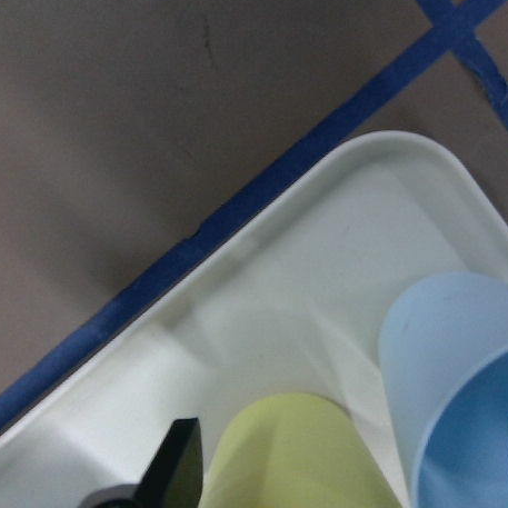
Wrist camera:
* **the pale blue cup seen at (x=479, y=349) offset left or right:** 3 cm right
